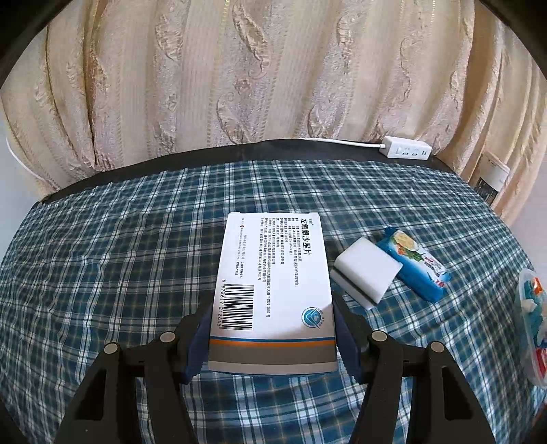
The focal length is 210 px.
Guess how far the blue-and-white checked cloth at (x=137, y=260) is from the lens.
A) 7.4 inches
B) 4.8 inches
A
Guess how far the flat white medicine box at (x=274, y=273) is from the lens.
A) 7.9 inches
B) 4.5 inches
B
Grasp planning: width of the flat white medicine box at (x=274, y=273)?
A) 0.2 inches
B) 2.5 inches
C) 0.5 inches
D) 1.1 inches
B
